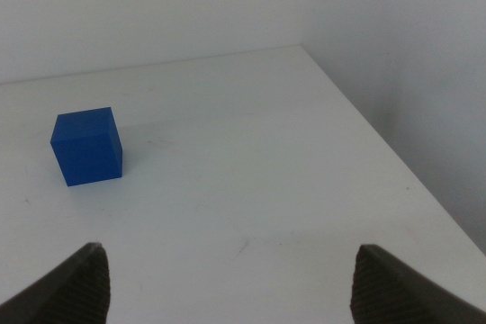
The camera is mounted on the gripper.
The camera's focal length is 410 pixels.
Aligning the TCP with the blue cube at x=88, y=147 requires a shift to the left.
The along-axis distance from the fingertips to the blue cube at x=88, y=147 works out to 24.3 cm.
